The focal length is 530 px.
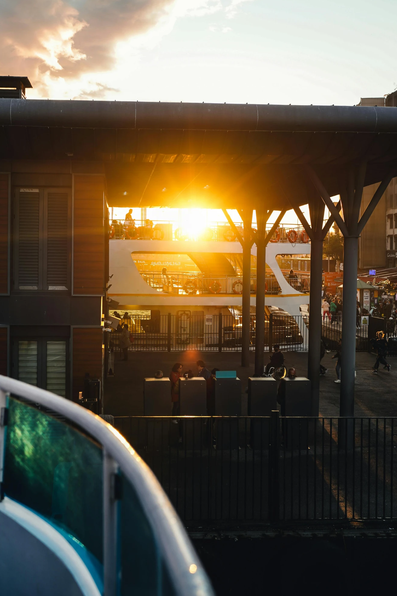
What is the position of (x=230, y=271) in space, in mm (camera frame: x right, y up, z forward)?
(1987, 1670, 32879)

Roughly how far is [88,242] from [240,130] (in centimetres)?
430

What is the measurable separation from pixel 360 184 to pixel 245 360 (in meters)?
10.6

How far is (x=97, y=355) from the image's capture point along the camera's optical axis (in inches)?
472

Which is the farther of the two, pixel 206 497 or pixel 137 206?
pixel 137 206

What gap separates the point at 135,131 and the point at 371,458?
26.0 feet

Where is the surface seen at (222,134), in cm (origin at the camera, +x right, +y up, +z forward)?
(47, 319, 1021)

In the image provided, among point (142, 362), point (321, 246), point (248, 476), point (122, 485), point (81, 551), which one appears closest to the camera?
point (122, 485)

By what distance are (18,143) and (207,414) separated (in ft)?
23.7

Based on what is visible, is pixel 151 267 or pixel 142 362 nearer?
pixel 142 362

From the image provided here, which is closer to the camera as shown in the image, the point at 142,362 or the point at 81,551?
the point at 81,551

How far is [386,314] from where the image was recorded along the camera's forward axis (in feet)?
102

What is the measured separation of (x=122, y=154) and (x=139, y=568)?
33.9ft

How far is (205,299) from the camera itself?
27731mm

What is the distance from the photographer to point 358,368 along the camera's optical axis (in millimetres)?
20162

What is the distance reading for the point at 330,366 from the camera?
20988mm

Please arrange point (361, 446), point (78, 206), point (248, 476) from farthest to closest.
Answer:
1. point (78, 206)
2. point (248, 476)
3. point (361, 446)

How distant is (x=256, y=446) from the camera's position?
11237mm

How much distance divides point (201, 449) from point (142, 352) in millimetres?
16624

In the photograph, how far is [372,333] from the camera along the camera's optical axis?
2409 centimetres

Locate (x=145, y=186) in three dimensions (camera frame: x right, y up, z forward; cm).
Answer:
(-176, 369, 1738)

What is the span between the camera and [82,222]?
11878mm

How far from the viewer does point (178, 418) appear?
8.40 meters
